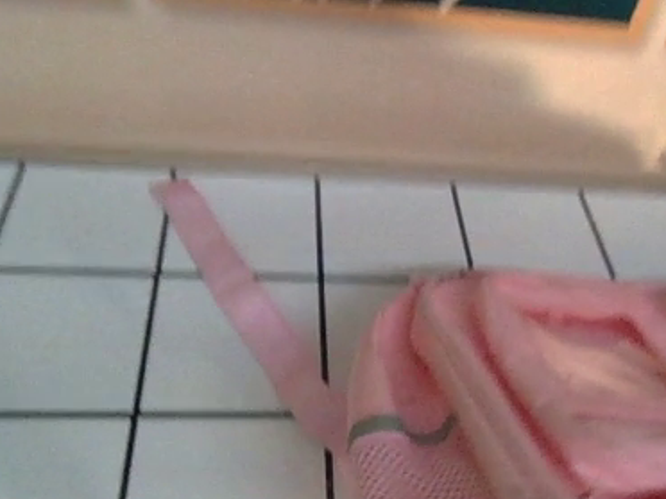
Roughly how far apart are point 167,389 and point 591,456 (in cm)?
22.3

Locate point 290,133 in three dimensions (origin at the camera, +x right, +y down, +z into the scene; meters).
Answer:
(-0.030, -0.085, 0.535)

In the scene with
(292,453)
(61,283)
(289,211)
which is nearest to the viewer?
(292,453)

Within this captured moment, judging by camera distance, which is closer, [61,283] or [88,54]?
[61,283]

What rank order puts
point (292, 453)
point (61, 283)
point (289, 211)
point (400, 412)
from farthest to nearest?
1. point (289, 211)
2. point (61, 283)
3. point (292, 453)
4. point (400, 412)

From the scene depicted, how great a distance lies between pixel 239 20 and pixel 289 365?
230 millimetres

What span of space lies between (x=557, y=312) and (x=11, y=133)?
39.8 cm

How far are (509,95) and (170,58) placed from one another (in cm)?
23.7

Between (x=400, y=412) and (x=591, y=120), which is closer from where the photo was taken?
(x=400, y=412)

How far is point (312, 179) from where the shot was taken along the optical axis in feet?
1.693

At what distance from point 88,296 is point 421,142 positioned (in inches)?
10.40

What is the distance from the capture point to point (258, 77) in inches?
19.85

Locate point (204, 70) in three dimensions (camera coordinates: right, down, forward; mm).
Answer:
(-86, -120, 499)

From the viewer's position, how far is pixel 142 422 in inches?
14.40

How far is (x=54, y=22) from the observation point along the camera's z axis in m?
0.475

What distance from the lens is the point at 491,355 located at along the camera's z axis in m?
0.325

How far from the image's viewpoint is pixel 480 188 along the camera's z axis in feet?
1.725

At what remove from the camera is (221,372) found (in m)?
0.392

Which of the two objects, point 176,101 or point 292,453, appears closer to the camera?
point 292,453

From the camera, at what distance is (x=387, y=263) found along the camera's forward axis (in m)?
0.461

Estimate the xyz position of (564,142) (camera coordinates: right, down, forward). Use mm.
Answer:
(180, -83, 546)

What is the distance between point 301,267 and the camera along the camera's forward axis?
0.454 metres

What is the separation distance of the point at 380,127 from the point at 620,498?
340 mm
